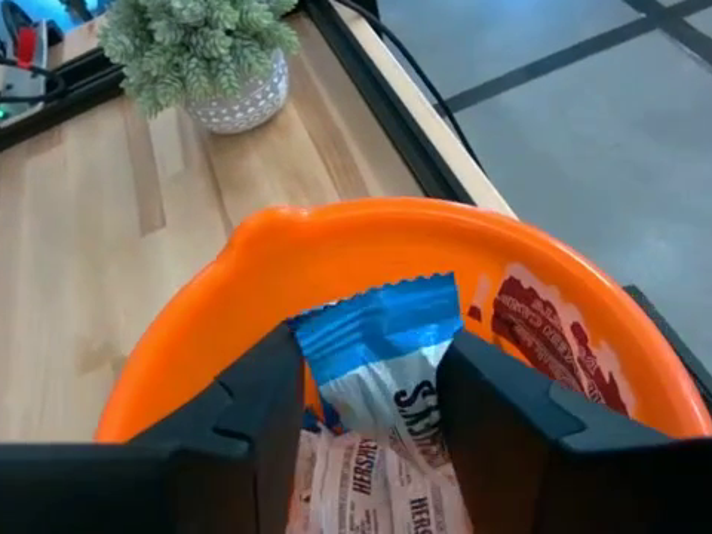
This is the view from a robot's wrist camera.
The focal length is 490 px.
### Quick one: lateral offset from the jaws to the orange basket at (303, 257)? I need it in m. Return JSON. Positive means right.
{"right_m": -0.022}

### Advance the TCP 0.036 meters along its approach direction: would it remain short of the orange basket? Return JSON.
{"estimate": true}

